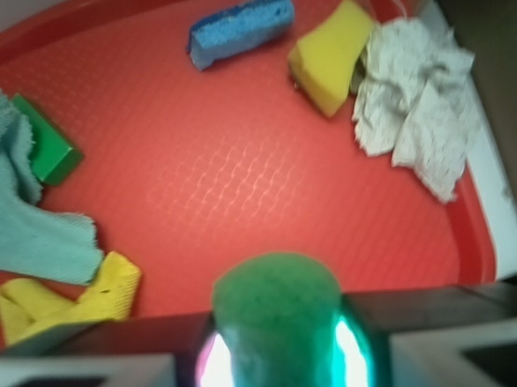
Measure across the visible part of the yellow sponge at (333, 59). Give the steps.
Real span: about 5.9 cm
Endpoints: (304, 89), (372, 20)
Span in the image = sqrt((372 - 304)^2 + (89 - 20)^2) = 97 px
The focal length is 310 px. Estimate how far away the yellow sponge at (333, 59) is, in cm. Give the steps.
Distance from the camera = focal length * real span / span in the image = 310 * 5.9 / 97 = 18.9 cm
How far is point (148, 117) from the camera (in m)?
0.206
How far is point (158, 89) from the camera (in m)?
0.208
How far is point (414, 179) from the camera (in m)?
0.218
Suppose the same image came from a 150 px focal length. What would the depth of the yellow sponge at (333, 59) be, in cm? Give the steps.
Distance from the camera = focal length * real span / span in the image = 150 * 5.9 / 97 = 9.1 cm
